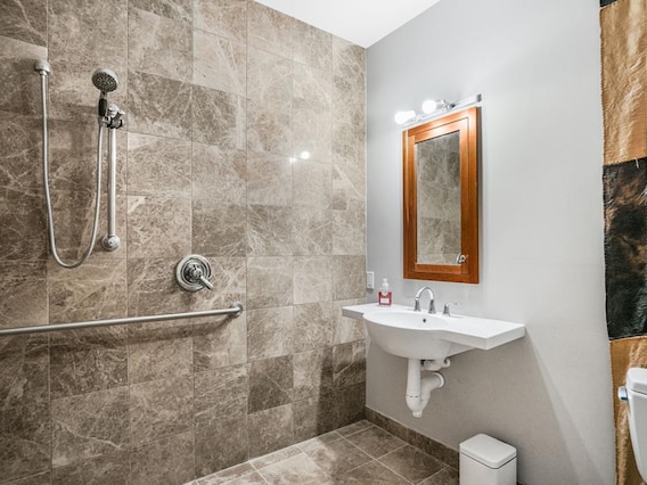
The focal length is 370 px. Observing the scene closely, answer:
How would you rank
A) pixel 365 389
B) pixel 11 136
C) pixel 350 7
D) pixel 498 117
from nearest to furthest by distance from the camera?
1. pixel 11 136
2. pixel 498 117
3. pixel 350 7
4. pixel 365 389

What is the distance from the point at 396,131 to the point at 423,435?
179 centimetres

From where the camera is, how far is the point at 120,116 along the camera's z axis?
1.57m

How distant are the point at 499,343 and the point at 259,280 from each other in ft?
4.01

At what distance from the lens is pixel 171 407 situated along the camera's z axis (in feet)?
5.83

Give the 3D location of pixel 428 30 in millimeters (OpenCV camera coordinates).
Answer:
(594, -1195, 2072)

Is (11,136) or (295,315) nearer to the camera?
(11,136)

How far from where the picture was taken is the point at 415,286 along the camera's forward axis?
2166 millimetres

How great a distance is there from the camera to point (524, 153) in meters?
1.65

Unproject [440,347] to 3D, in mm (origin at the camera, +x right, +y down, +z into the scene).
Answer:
(508, 458, 1598)

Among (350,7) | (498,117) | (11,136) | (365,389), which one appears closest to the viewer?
(11,136)

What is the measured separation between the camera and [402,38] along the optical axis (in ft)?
7.32

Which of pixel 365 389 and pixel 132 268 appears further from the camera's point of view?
pixel 365 389

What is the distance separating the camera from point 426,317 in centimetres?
187

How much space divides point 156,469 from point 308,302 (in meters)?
1.09

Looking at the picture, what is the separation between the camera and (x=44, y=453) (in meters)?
1.52

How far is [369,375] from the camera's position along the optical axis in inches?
96.7

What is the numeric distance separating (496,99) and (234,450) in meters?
2.20

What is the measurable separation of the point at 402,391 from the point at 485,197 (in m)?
1.23

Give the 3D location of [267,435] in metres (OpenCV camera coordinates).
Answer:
(-0.31, 1.07, 2.05)

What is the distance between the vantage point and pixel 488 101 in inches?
70.5

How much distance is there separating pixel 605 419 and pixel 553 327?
368 mm

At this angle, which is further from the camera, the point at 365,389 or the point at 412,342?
the point at 365,389
